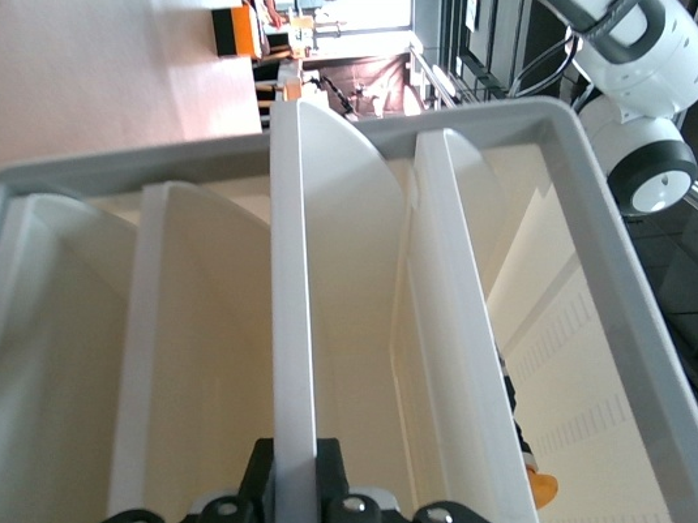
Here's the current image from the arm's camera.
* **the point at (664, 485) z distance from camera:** 18 centimetres
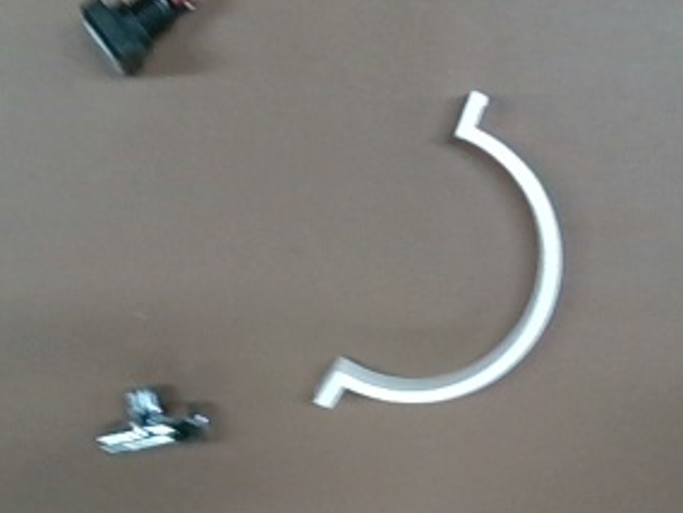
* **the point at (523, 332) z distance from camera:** 52 centimetres
